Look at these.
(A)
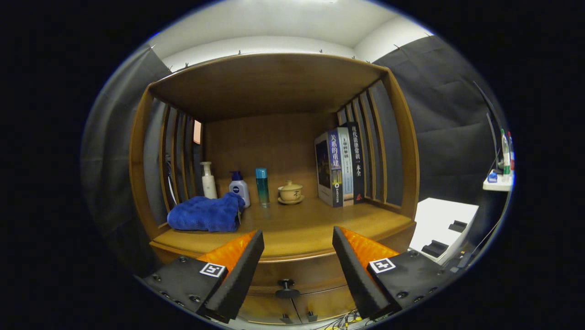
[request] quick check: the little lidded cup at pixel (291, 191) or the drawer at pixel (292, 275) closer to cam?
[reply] The drawer is closer to the camera.
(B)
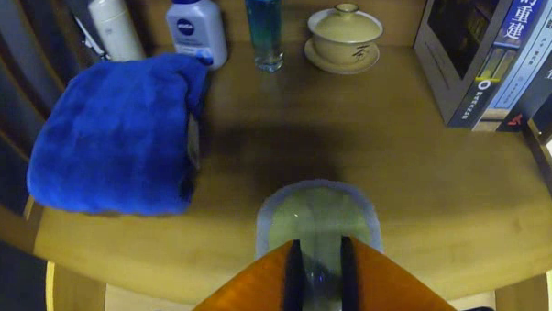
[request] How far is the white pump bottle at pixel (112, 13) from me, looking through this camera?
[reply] Depth: 0.272 m.
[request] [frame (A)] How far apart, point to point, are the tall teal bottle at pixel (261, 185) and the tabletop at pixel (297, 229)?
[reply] Best guess: 0.232 m.
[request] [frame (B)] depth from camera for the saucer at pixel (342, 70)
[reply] Roughly 0.329 m.
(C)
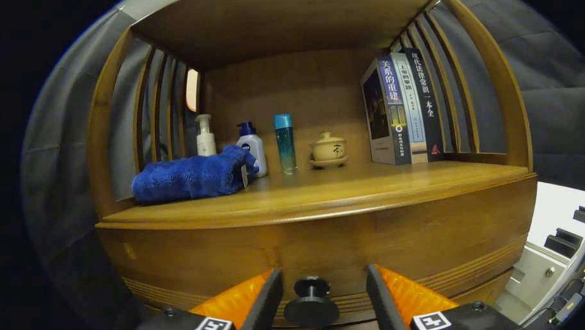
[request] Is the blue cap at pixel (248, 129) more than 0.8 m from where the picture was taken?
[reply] No.
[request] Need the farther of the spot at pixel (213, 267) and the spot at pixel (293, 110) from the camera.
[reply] The spot at pixel (293, 110), by depth.
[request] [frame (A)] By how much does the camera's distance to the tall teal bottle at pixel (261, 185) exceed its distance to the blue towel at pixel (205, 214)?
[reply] 0.222 m farther.
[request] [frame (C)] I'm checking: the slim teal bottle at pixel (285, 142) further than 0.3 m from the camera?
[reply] Yes.
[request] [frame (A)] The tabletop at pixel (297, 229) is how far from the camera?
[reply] 0.293 m, roughly.
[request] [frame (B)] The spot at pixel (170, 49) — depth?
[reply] Its depth is about 0.394 m.
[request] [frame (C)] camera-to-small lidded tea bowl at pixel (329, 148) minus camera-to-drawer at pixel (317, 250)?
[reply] Roughly 0.285 m farther from the camera.
